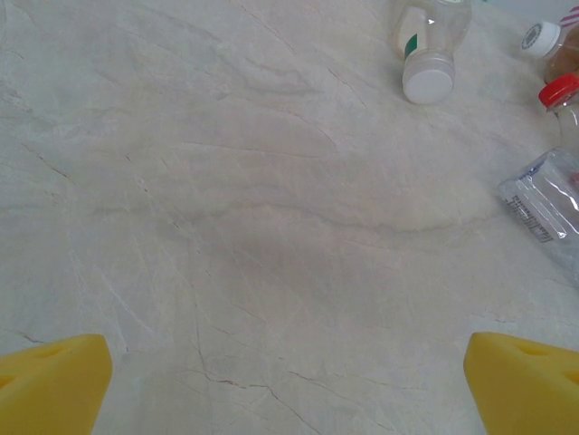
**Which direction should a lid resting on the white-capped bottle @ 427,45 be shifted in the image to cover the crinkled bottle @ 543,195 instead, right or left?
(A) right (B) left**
(A) right

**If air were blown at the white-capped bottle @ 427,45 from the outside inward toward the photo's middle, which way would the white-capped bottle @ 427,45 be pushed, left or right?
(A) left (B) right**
(A) left

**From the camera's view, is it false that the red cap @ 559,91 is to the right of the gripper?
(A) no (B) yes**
(A) no

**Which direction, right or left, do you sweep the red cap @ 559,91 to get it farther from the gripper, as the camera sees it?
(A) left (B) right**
(B) right

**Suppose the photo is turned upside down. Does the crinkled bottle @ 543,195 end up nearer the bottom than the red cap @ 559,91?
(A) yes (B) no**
(B) no

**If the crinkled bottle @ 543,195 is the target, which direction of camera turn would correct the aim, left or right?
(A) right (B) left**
(A) right

